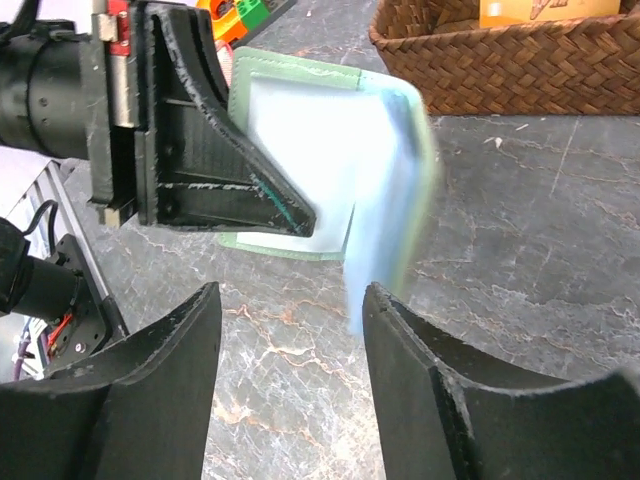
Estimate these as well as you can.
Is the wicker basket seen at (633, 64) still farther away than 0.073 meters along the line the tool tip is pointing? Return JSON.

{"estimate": true}

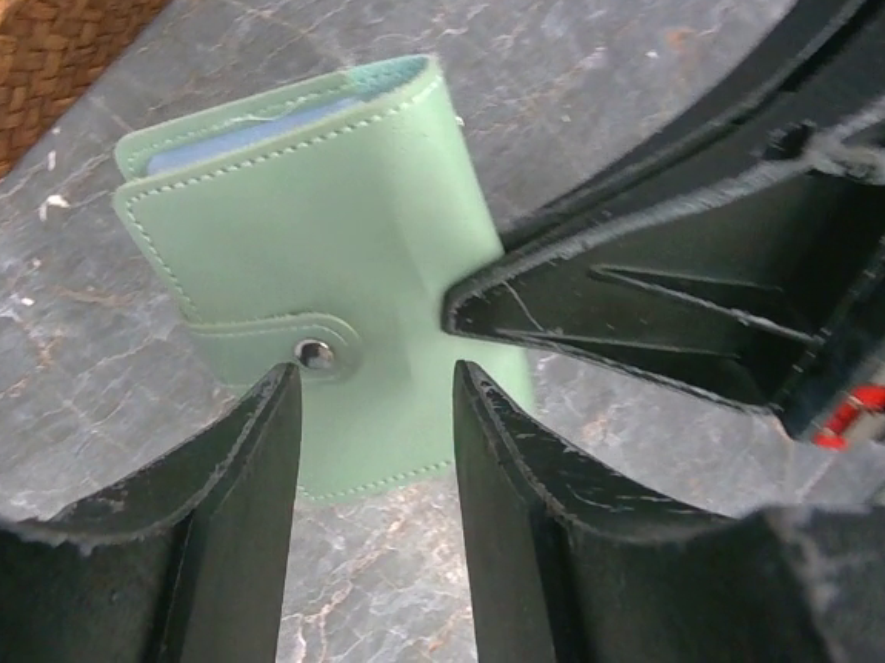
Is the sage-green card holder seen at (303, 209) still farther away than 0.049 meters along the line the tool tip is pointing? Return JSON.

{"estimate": false}

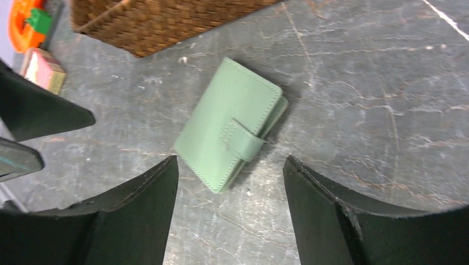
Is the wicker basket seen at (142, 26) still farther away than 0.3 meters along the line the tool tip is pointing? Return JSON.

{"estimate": false}

